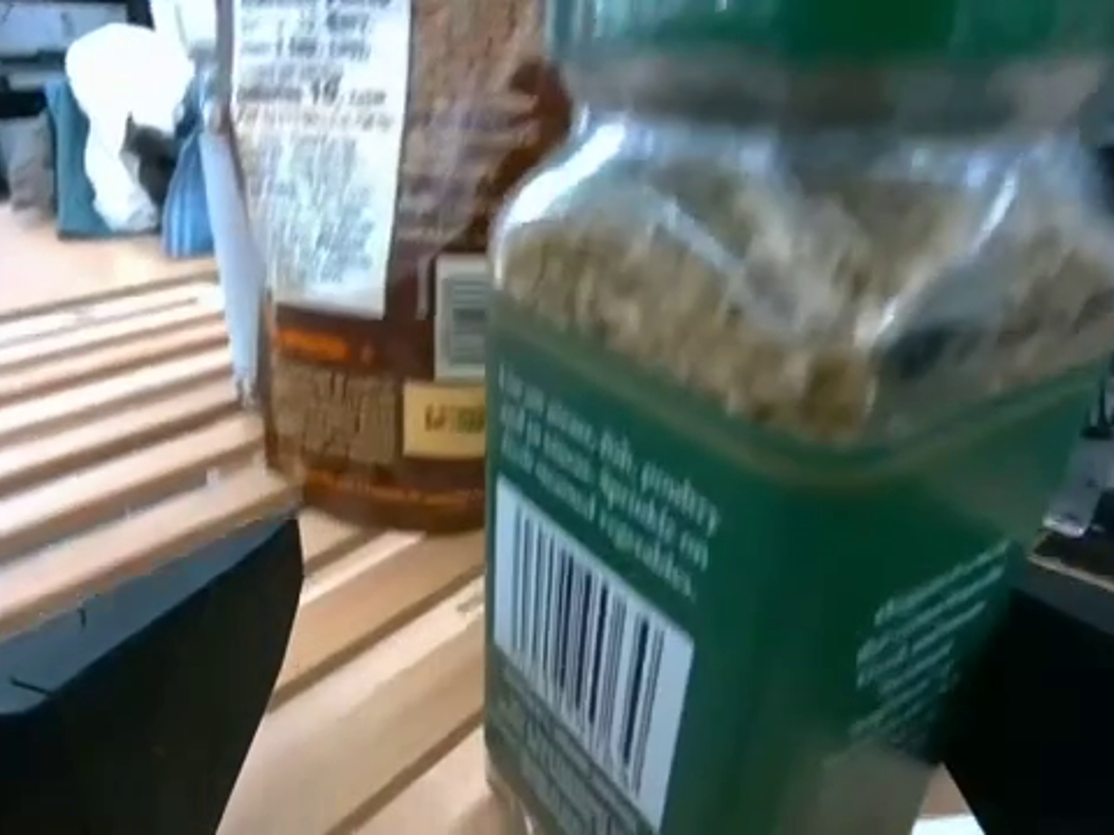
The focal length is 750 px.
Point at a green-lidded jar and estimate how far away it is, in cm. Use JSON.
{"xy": [818, 253], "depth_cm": 5.2}
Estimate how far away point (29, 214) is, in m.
1.363
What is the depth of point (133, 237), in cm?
121.7
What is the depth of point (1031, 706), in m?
0.073
